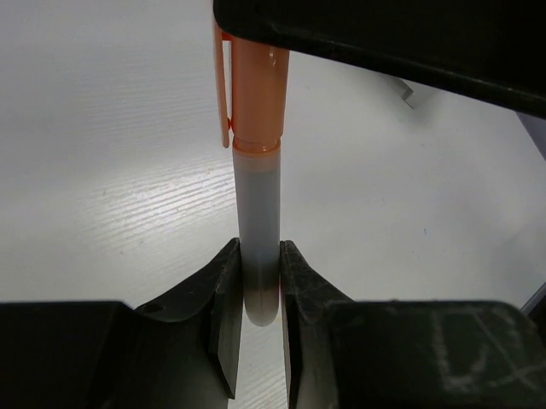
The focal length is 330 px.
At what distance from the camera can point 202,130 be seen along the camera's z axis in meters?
0.302

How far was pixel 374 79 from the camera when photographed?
1.447 ft

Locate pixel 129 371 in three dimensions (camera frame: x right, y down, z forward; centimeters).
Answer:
(-1.5, 1.6, 3.3)

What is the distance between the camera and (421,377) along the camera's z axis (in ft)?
0.099

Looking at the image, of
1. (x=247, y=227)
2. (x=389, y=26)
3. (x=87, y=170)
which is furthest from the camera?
(x=87, y=170)

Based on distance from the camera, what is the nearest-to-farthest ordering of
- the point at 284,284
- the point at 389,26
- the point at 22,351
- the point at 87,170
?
the point at 22,351
the point at 389,26
the point at 284,284
the point at 87,170

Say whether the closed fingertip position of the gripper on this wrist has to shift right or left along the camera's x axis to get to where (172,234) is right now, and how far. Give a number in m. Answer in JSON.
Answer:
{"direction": "left", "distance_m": 0.074}

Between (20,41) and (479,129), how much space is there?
1.904ft

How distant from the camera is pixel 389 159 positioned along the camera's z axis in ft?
1.314

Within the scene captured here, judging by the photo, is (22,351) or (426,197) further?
(426,197)

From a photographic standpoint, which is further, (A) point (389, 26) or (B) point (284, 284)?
(B) point (284, 284)

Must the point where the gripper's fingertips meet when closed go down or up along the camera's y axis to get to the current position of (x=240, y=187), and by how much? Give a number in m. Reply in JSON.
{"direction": "up", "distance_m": 0.023}

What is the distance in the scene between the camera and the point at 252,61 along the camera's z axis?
0.246 ft

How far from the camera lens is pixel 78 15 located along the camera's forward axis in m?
0.286

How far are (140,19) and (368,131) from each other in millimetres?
269

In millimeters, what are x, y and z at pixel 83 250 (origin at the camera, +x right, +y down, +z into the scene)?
(-133, 29, 228)

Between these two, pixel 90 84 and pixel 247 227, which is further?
pixel 90 84

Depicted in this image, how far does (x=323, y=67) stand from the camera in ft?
1.325

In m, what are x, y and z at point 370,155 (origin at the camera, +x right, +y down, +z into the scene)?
(0.111, -0.063, 0.388)

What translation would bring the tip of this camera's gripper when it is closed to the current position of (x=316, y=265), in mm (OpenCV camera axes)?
(43, 35, 156)

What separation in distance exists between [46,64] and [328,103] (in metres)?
0.272

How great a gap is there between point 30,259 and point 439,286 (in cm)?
37.6

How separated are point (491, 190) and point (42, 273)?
0.535 m

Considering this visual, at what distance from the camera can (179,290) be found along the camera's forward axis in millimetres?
85

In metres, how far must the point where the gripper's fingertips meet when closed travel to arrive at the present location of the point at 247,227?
0.038

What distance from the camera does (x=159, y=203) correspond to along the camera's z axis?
26.3 cm

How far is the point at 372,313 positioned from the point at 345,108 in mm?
391
